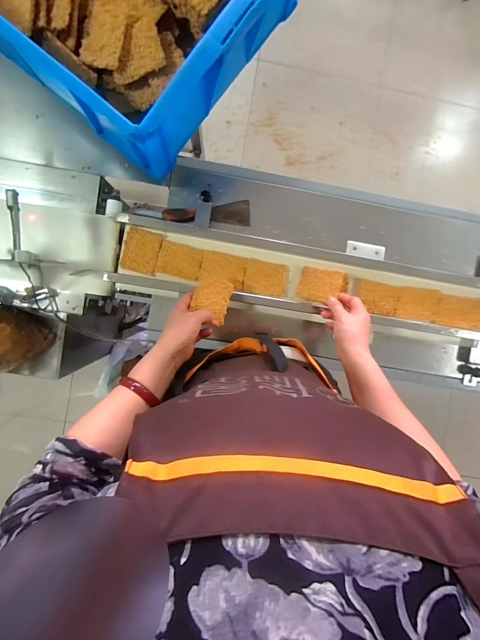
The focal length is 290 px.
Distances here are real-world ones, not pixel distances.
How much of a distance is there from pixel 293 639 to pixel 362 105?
168.0cm

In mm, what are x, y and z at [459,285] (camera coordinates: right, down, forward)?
(467, -76, 618)

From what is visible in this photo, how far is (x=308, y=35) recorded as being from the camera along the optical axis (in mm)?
1300

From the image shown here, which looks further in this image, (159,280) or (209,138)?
(209,138)

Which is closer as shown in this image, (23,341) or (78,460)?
(78,460)

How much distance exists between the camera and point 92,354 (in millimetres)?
911

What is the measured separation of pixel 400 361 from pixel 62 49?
86.8 centimetres

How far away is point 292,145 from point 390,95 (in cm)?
54.6

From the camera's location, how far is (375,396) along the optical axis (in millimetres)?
456

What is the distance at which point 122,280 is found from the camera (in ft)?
1.918

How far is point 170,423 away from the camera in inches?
10.02

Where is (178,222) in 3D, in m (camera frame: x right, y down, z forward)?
(-0.125, -0.198, 0.583)

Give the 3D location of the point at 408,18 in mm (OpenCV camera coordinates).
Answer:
(794, -1423, 1313)

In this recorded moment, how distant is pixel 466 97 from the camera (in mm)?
1409

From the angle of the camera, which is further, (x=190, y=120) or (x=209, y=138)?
(x=209, y=138)

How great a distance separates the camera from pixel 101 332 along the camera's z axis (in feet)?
3.098

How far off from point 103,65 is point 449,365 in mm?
863

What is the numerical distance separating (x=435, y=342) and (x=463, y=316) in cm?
7.6

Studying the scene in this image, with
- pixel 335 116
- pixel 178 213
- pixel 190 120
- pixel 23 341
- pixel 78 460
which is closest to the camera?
pixel 78 460

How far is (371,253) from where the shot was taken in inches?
24.46

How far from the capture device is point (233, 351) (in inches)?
20.40

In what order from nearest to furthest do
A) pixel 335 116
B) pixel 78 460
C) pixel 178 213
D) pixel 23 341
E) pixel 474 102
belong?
pixel 78 460, pixel 178 213, pixel 23 341, pixel 335 116, pixel 474 102

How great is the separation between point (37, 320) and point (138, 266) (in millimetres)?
298
